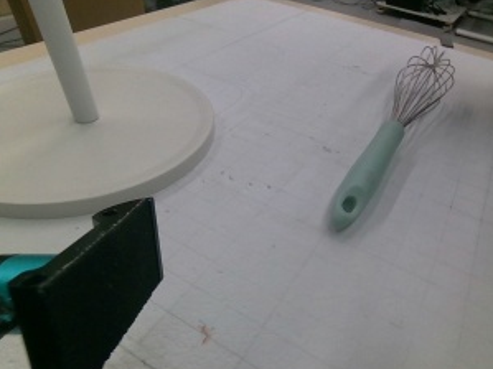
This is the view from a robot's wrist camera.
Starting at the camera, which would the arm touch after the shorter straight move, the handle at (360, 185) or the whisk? the handle
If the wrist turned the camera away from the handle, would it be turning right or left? left
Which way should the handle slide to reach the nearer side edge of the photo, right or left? right
